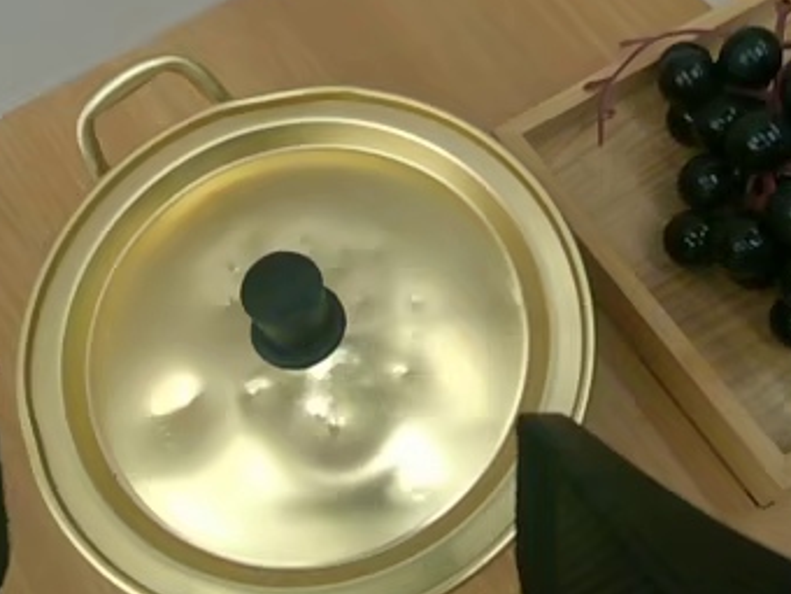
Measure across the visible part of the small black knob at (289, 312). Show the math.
Actual span: about 3.4 cm
Edges: (256, 260), (320, 360)
Span in the image = sqrt((320 - 256)^2 + (360 - 260)^2) = 119 px
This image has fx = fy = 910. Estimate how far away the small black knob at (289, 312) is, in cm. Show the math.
Distance from the camera = focal length * actual span / span in the image = 910 * 3.4 / 119 = 26.0 cm
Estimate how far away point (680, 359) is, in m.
0.295
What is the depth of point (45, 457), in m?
0.256
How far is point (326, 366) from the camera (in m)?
0.253
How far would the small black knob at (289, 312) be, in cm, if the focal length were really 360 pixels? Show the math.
Distance from the camera = focal length * actual span / span in the image = 360 * 3.4 / 119 = 10.3 cm
